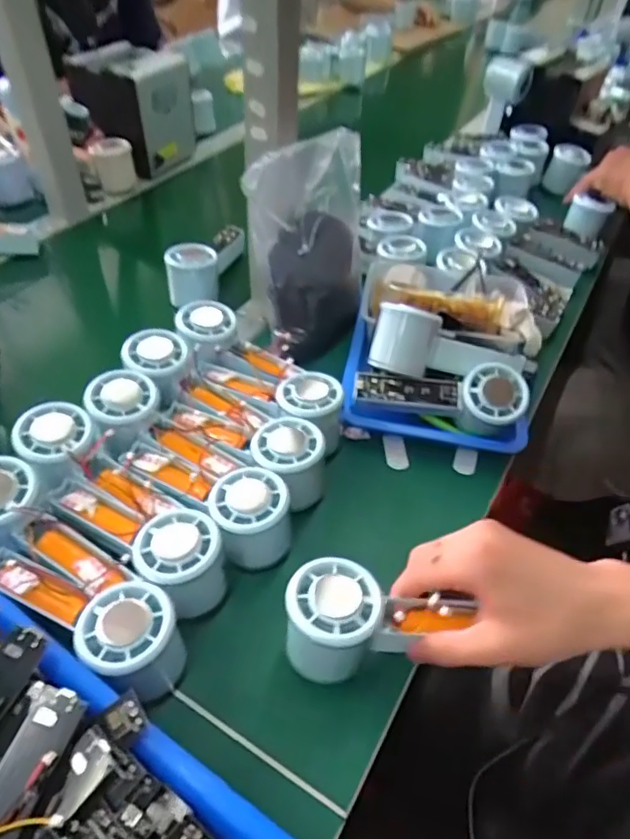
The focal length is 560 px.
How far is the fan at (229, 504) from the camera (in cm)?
43.3
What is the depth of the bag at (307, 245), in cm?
56.5
